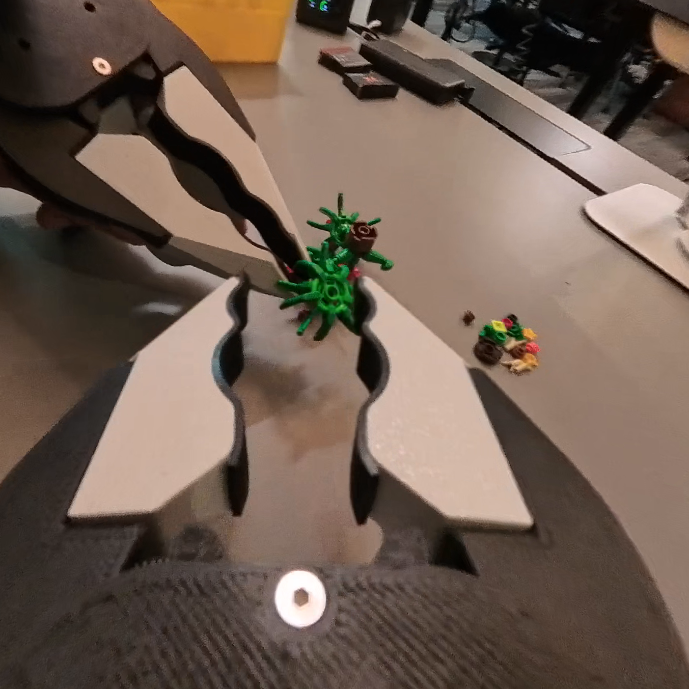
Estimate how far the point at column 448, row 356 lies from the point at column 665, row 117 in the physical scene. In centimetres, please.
440.1
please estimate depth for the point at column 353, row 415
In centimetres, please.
20.4
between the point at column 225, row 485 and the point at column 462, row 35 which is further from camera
point at column 462, row 35
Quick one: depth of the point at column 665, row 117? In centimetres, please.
331.8
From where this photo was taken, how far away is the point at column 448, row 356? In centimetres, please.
9.9
